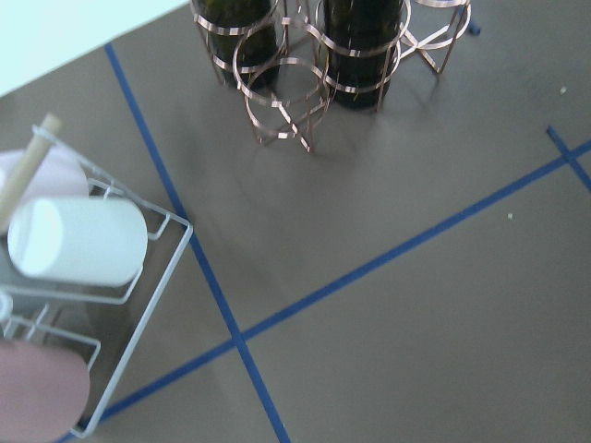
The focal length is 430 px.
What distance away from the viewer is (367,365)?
1.384 feet

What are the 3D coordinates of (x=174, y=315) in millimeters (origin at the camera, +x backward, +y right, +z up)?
(-444, -125, -94)

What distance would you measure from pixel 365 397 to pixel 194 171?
29.9 centimetres

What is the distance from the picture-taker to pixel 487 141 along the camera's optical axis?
0.473m

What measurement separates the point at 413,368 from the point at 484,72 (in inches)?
13.42

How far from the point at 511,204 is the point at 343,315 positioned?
0.697ft

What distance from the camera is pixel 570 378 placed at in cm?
40.8

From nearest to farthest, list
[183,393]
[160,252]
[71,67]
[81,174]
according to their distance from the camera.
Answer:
[81,174] < [183,393] < [160,252] < [71,67]

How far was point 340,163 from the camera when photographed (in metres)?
0.476

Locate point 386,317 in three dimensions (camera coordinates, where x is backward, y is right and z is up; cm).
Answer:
(-43.2, 9.1, -9.4)

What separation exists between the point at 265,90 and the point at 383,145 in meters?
0.152

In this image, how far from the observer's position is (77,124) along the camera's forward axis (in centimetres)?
50.8

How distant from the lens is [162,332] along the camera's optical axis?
44.1cm

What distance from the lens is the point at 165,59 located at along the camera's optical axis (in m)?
0.523

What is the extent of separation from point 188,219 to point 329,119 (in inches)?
7.62

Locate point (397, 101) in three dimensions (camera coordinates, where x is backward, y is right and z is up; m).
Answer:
(-0.491, 0.116, 0.140)

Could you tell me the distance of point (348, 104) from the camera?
19.19 inches

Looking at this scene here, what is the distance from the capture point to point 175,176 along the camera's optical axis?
484mm

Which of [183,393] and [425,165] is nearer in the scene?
[183,393]

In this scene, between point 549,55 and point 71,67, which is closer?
point 549,55

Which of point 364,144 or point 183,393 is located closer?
point 183,393

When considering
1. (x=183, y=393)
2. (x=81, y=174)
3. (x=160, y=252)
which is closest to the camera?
(x=81, y=174)

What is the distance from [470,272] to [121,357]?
36.3 centimetres
